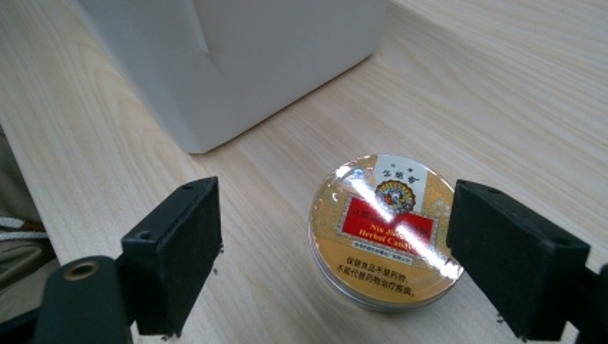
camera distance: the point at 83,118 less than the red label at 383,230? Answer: No.
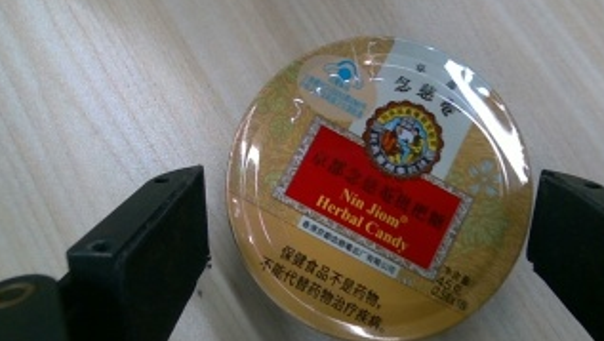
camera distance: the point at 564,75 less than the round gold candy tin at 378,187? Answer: No.
